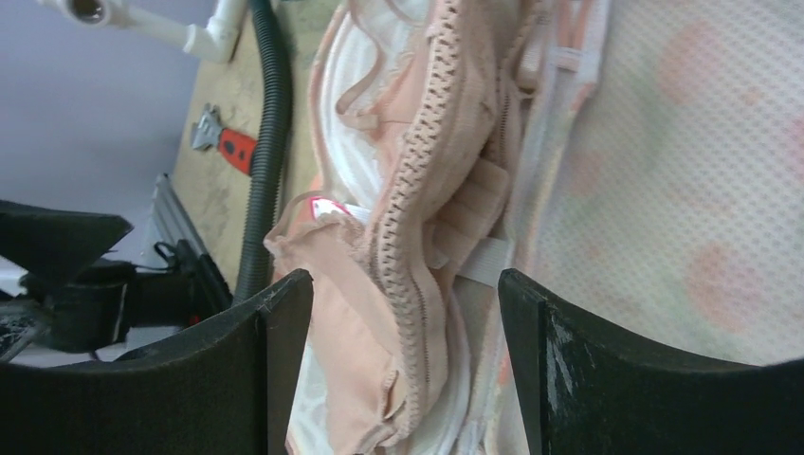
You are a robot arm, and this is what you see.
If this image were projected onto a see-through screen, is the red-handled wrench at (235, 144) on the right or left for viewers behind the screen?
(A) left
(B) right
B
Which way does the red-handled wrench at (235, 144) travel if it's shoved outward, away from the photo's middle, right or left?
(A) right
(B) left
B
